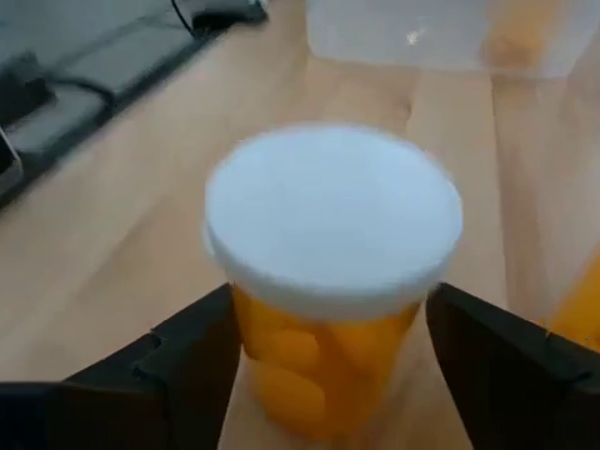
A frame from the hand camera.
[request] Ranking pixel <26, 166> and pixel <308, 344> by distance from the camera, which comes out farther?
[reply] pixel <26, 166>
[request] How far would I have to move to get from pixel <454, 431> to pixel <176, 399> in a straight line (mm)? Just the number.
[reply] 80
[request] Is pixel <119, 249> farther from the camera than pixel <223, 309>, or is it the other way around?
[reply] pixel <119, 249>
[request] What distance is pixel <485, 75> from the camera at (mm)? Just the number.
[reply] 268
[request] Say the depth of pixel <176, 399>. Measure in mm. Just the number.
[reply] 62
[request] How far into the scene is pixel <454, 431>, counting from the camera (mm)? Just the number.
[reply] 107
